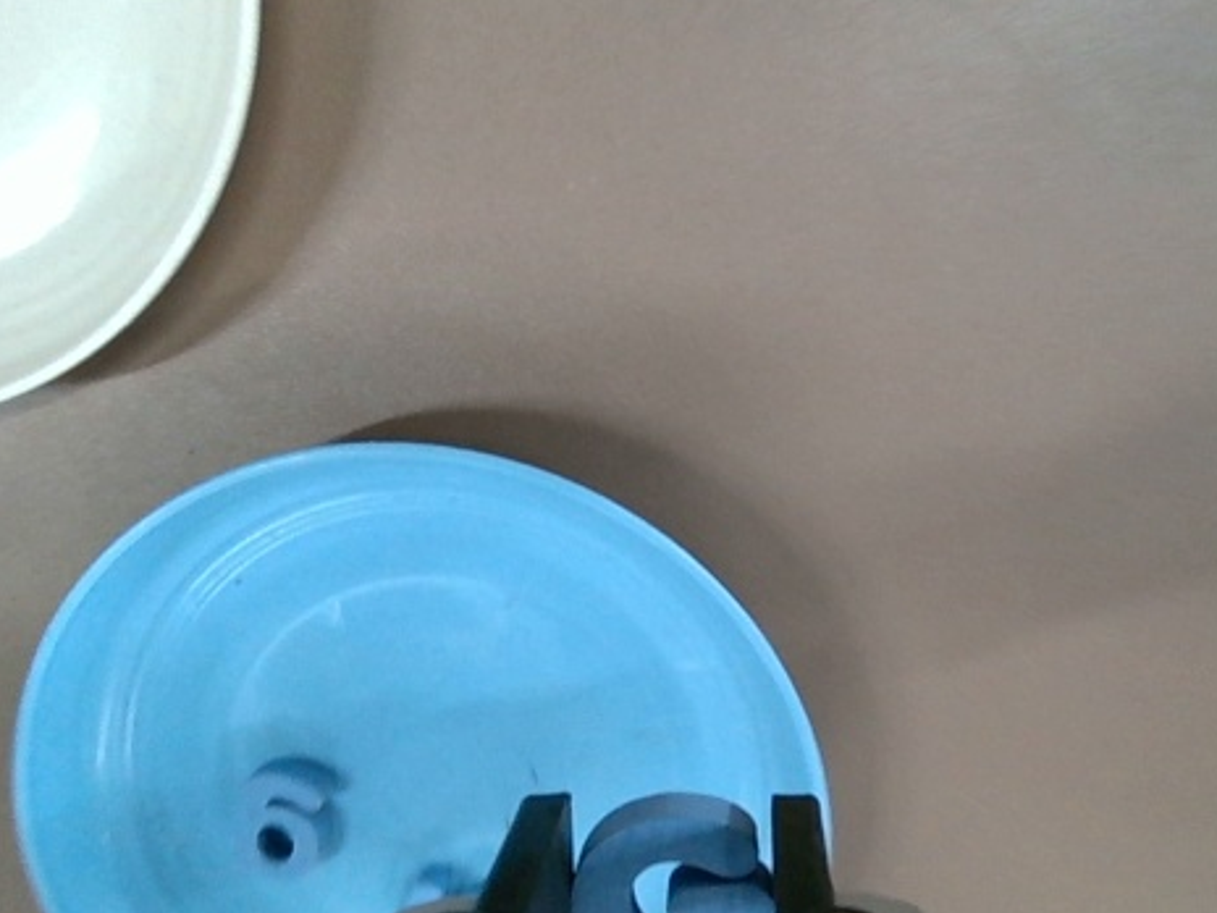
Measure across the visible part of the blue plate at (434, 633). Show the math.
Real span ≈ 17.9 cm
Edges: (18, 787), (735, 606)
Apparent span = √((735 - 18)² + (787 - 606)²) = 739 px
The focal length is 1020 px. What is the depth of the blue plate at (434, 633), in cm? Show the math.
Depth = focal length · real span / apparent span = 1020 · 17.9 / 739 = 24.7 cm
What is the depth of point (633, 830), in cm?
14.2
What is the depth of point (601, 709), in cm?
26.0
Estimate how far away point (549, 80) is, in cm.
22.7
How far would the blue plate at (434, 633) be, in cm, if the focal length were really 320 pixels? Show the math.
Depth = focal length · real span / apparent span = 320 · 17.9 / 739 = 7.8 cm
